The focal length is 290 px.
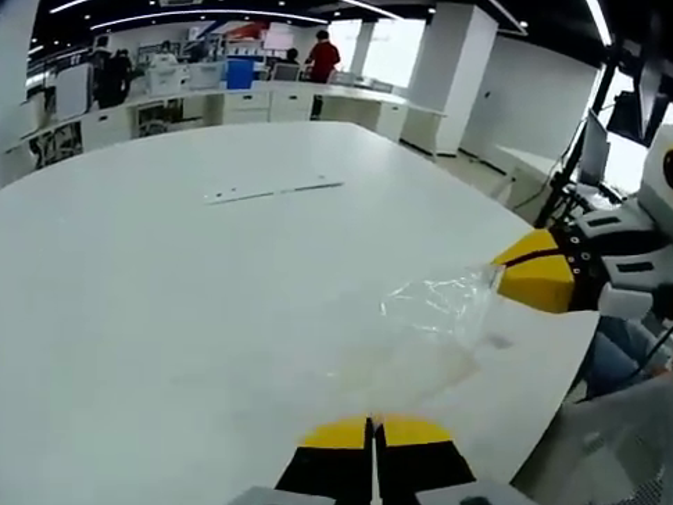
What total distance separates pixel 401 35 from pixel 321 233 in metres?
5.384

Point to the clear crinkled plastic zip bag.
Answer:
(437,310)

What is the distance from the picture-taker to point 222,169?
61.2 centimetres

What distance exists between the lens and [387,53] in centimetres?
445.0

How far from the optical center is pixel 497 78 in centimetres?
363.0

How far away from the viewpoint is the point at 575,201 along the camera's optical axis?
2.006ft

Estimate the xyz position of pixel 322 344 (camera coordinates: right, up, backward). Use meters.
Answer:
(-0.016, -0.096, -0.296)

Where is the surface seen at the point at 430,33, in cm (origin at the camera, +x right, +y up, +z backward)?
(124.7, 324.6, -326.1)

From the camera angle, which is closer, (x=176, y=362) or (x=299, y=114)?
(x=176, y=362)

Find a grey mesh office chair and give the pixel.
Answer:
[618,465]

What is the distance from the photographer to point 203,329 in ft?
0.937

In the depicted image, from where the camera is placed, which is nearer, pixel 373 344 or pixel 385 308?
pixel 373 344

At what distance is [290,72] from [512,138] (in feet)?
11.197

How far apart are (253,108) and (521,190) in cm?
219.5

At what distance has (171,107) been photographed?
3.319 meters

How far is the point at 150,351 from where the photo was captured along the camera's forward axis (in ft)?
0.815

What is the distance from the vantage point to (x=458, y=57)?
120.30 inches

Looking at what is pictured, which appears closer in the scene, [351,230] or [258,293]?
[258,293]

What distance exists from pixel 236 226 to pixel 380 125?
8.953 feet

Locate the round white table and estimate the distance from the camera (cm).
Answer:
(126,304), 28.7 cm
